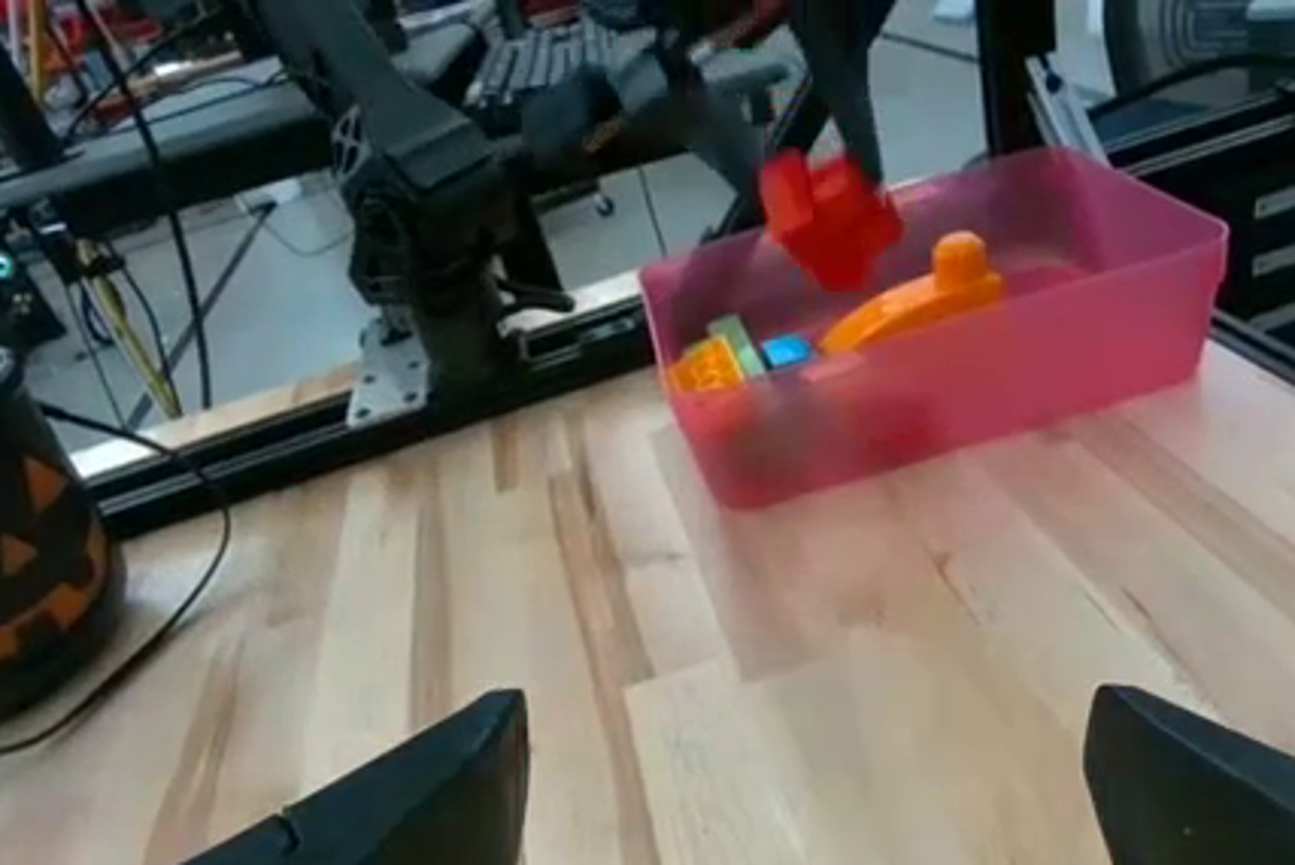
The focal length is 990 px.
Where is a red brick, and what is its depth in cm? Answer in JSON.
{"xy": [826, 217], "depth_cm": 37.6}
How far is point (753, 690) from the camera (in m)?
0.36
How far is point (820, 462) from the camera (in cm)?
44.1
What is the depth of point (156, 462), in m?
0.61
